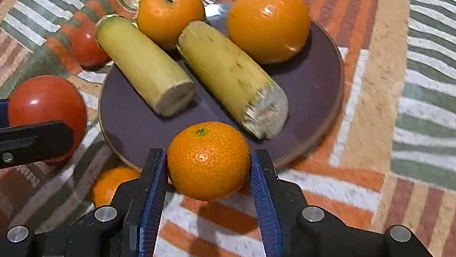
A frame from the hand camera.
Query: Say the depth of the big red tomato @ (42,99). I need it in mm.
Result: 136 mm.
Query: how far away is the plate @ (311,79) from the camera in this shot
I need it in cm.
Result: 21.0 cm.
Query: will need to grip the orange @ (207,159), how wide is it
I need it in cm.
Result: 3.1 cm.
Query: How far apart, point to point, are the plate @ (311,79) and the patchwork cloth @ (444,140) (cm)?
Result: 11.4 cm.
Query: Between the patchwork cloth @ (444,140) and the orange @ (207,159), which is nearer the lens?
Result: The orange.
